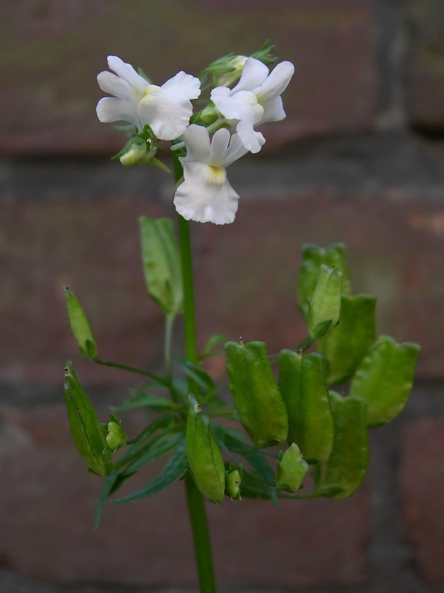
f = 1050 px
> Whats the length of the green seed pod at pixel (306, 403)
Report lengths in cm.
close to 1.5 centimetres
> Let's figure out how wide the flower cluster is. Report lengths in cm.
I'd say 2.4 centimetres.
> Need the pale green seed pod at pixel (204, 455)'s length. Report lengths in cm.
I'd guess 1.5 centimetres.
